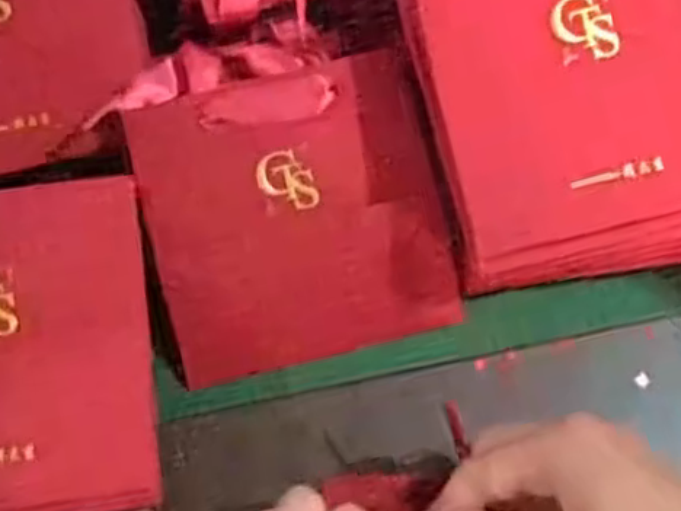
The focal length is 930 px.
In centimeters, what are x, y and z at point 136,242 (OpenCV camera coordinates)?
(-9.8, -0.7, 44.1)

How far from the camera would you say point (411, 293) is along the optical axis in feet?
1.507

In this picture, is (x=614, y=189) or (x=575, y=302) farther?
(x=575, y=302)

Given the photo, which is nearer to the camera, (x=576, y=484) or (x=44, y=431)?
(x=576, y=484)

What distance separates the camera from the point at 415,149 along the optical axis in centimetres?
44.7

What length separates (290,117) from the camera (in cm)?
44.1

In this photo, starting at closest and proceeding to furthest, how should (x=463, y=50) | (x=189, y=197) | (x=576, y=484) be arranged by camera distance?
(x=576, y=484) → (x=463, y=50) → (x=189, y=197)

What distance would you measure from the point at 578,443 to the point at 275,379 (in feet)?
0.518

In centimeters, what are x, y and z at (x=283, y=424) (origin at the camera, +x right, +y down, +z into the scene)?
(-2.8, 7.9, 45.5)

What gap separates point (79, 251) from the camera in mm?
436

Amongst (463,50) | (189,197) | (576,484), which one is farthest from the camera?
(189,197)

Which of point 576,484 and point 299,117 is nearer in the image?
point 576,484

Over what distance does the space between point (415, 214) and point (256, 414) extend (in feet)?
0.400

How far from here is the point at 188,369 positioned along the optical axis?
447 millimetres

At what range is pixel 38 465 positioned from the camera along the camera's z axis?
43.0cm

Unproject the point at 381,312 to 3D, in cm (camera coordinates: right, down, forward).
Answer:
(2.0, 2.7, 45.8)

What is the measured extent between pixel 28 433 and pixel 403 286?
0.188 meters

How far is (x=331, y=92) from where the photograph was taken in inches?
17.37

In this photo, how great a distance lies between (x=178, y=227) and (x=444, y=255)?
0.425 feet

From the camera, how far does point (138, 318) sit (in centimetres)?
44.3

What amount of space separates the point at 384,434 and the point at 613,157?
6.67 inches

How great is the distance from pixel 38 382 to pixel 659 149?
0.300 m

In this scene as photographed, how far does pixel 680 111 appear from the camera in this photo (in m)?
0.410
